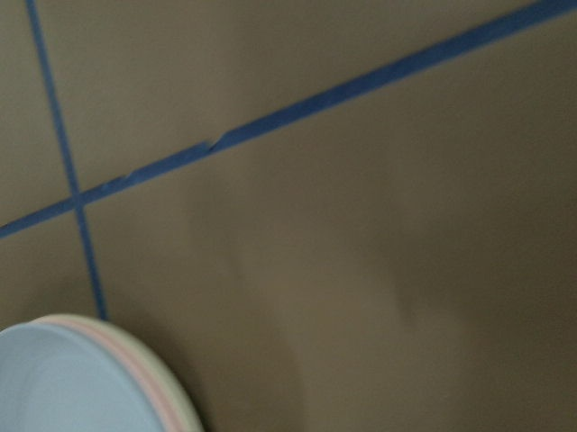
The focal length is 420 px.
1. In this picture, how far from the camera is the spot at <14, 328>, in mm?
about 300 millimetres
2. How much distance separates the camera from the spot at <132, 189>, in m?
about 0.292 metres
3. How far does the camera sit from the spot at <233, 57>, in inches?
about 9.9 inches
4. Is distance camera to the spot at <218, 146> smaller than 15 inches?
yes
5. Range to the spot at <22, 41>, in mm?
about 328 millimetres
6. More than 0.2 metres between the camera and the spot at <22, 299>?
yes
